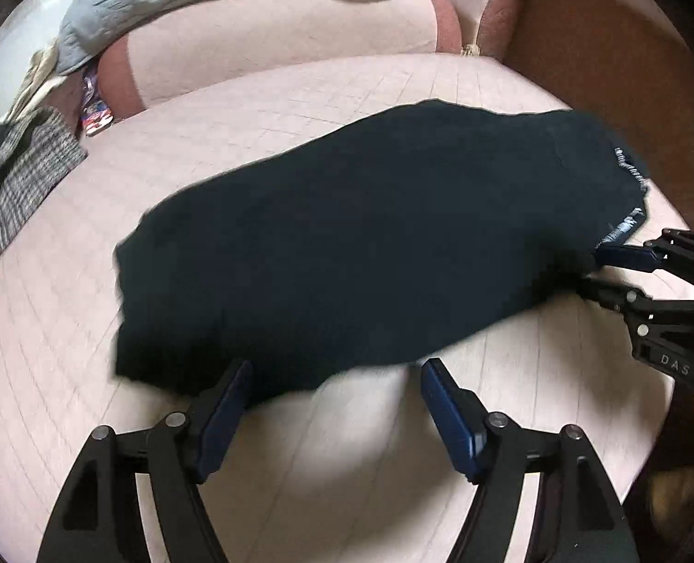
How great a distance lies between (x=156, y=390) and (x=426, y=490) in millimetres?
141

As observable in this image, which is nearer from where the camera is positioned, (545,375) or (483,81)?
(545,375)

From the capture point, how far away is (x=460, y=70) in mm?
382

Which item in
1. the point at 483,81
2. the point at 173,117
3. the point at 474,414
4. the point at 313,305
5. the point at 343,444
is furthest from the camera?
the point at 483,81

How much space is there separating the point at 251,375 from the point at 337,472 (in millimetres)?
56

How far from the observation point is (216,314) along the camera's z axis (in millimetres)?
124

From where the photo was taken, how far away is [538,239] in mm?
148

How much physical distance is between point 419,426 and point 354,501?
0.044m

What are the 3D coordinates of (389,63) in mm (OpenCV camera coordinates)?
(78, -377, 381)

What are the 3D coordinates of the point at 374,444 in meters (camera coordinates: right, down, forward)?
(0.012, 0.070, 0.108)

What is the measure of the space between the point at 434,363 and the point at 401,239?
0.066 meters

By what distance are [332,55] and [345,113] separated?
308 mm

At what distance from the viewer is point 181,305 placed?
12.5cm

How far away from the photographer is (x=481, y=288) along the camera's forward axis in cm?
13.9

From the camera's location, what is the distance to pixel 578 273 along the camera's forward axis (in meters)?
0.145

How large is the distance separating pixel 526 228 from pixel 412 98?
0.770 feet

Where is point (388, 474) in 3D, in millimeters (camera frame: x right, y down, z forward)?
(18, 82, 101)

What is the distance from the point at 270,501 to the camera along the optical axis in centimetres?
9.2

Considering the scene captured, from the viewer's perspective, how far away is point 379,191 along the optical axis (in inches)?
6.21

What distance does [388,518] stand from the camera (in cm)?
8.9

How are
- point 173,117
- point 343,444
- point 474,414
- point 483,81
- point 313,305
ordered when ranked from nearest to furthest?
point 474,414, point 343,444, point 313,305, point 173,117, point 483,81

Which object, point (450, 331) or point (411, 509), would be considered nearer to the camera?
point (411, 509)

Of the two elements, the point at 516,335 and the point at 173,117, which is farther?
the point at 173,117
